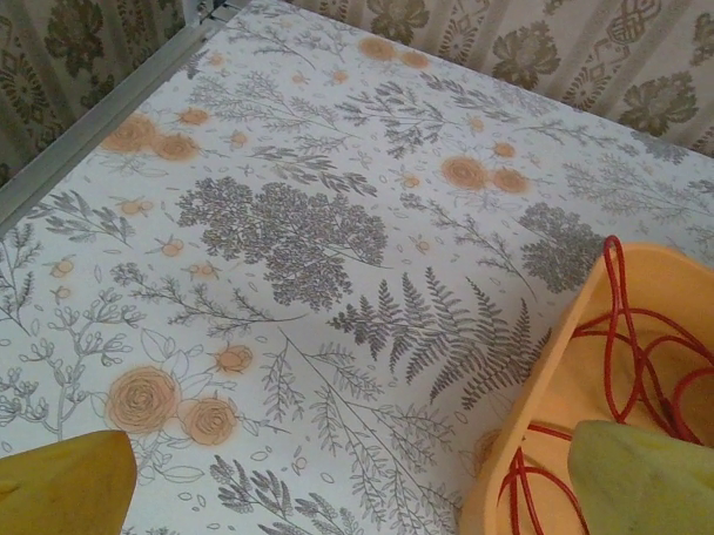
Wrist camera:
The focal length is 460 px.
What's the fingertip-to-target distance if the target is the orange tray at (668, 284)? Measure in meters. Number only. 0.299
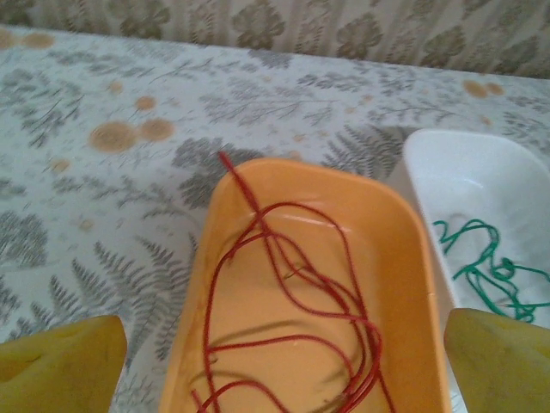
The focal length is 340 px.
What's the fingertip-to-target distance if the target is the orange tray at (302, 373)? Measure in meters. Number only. 0.175
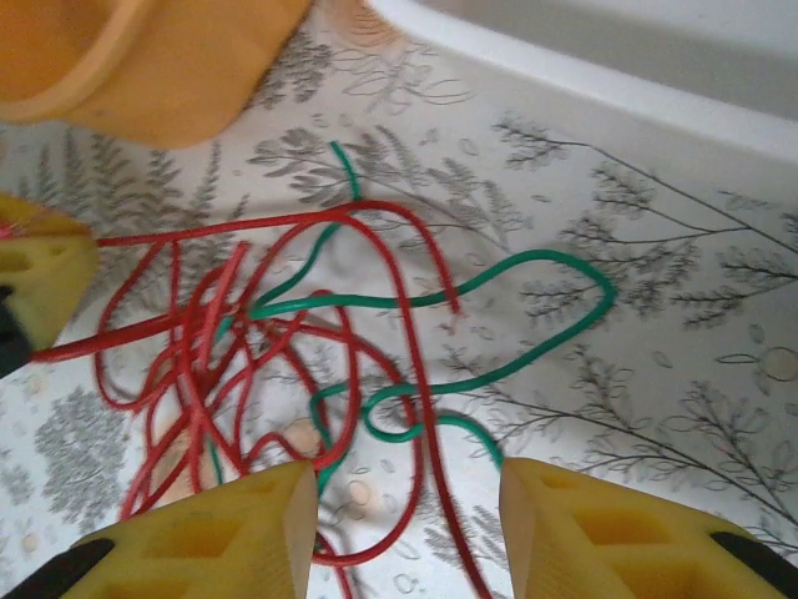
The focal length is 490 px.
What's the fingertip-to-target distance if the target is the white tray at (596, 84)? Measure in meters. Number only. 0.080
